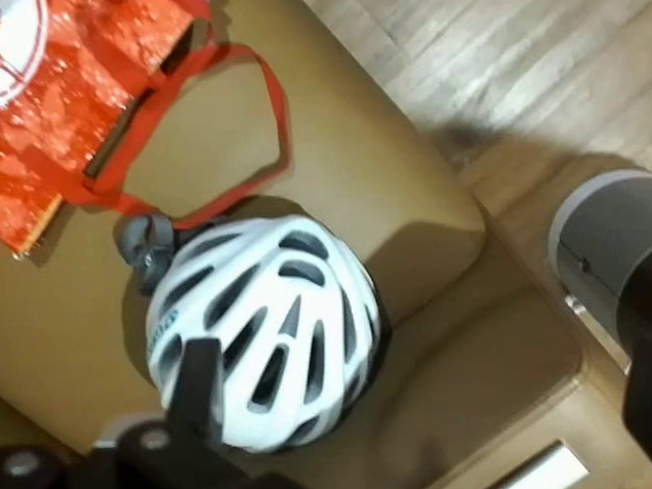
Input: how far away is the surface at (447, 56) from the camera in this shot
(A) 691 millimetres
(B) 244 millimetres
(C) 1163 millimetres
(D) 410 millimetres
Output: C
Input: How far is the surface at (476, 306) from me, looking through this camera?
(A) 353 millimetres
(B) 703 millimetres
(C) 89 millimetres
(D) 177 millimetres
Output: B
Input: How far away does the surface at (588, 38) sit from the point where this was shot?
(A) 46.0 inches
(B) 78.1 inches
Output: A
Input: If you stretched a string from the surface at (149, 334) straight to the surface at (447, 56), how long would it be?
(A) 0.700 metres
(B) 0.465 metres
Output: A
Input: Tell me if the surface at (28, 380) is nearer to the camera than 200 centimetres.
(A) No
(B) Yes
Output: B
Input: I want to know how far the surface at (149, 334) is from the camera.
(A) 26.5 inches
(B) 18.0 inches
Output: A
